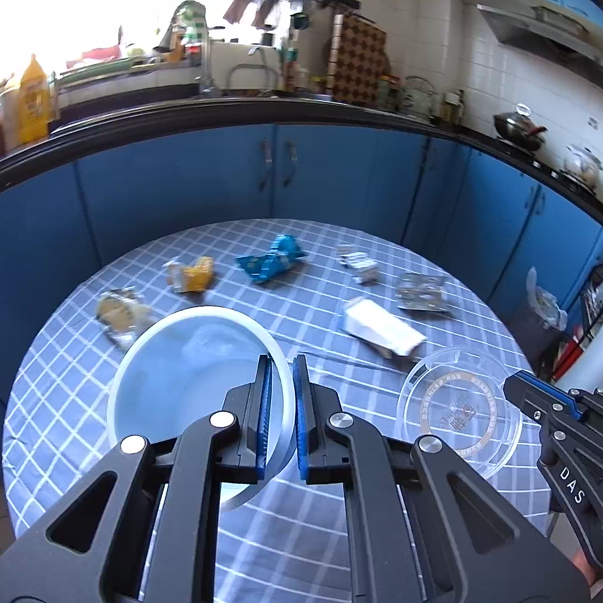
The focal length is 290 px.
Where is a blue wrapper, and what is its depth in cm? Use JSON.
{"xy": [284, 252], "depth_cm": 33.7}
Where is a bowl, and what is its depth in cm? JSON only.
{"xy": [176, 375], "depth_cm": 13.1}
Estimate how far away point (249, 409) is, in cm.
8.6
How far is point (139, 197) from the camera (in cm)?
40.6
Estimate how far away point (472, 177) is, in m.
1.04
